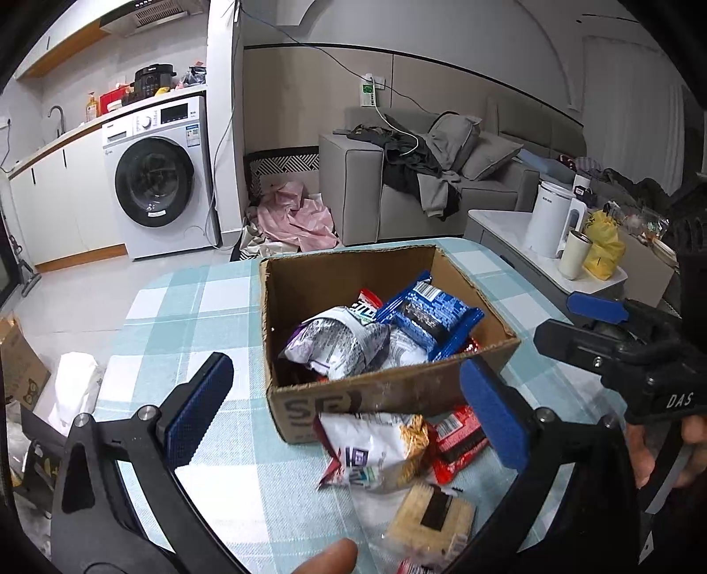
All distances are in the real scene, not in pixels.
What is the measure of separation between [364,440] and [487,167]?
6.614ft

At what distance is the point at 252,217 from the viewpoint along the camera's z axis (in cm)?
180.5

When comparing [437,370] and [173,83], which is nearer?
[437,370]

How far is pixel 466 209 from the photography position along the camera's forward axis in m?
1.599

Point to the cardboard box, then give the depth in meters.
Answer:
(389,335), 0.287 meters

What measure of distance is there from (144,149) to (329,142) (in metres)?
1.198

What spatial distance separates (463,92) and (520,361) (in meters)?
2.590

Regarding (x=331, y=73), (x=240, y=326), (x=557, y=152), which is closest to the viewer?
(x=240, y=326)

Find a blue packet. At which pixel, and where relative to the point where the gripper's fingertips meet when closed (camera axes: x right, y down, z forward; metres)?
(431, 316), offset (0.085, 0.006, 0.130)

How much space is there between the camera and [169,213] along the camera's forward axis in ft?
4.733

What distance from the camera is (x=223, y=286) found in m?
0.487

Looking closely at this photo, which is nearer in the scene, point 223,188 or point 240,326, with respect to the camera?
point 240,326

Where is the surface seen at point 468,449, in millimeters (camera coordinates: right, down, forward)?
(123, 174, 212)

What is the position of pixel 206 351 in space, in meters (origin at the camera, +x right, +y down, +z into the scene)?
(-0.206, 0.111, 0.354)

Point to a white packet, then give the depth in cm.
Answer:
(376, 446), 18.2 cm

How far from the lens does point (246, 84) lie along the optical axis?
1.639 m

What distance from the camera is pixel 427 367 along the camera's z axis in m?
0.203

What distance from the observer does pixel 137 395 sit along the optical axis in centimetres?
27.1

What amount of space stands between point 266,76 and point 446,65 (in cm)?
157.5

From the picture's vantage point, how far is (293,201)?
6.690 ft

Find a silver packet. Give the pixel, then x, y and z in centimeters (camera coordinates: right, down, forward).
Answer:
(335, 342), at (-1.0, 6.4, 25.8)
